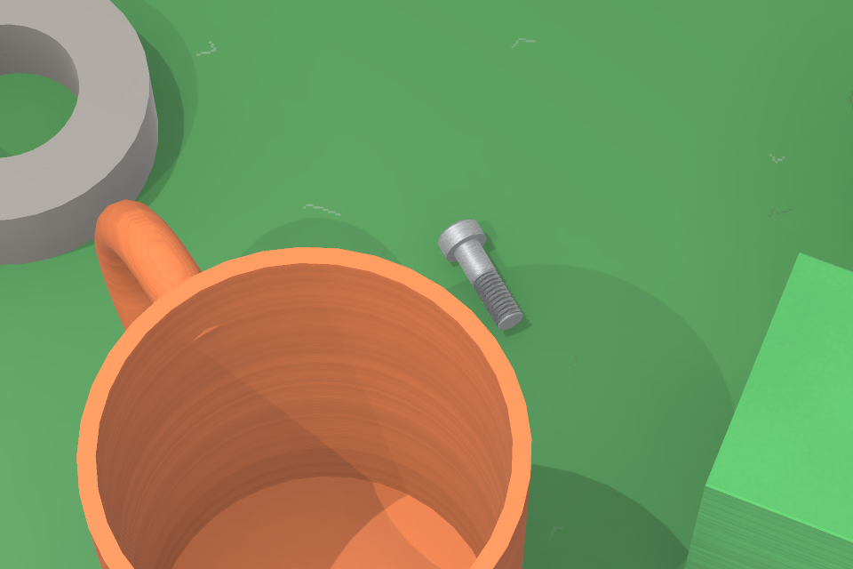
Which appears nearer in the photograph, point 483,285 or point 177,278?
point 177,278

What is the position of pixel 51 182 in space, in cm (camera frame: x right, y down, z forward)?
(-7.5, -2.0, 50.7)

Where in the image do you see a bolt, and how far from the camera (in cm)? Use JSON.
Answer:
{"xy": [480, 270], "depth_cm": 51.0}

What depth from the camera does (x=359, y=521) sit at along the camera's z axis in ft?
1.61

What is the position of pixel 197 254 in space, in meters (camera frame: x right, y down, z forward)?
(-0.047, -0.006, 0.521)

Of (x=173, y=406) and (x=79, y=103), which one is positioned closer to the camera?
(x=173, y=406)

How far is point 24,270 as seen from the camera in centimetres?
51.9

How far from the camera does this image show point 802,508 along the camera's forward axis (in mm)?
439

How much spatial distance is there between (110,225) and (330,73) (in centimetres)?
11.4

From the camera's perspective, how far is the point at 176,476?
46.0 centimetres

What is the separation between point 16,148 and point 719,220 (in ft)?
0.49

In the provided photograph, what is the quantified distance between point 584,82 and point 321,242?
6.8 cm

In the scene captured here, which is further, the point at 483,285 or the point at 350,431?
the point at 483,285

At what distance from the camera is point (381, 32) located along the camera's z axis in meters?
0.55

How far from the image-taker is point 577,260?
520mm

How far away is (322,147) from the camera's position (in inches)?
20.96

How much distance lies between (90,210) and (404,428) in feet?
0.30

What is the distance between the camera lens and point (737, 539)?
455mm
